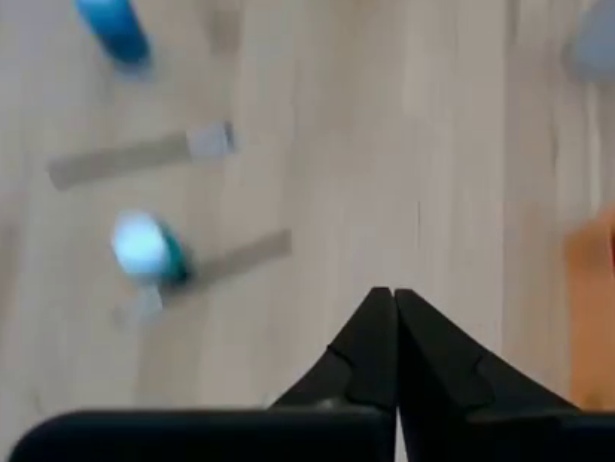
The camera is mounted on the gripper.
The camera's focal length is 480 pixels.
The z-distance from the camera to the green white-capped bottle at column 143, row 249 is 27.9 centimetres.
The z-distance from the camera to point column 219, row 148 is 39.5 centimetres.
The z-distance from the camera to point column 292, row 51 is 41.4 centimetres.
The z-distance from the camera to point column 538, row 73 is 42.8 centimetres.
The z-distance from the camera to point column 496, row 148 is 41.2 centimetres.
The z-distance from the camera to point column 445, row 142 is 41.0 centimetres.
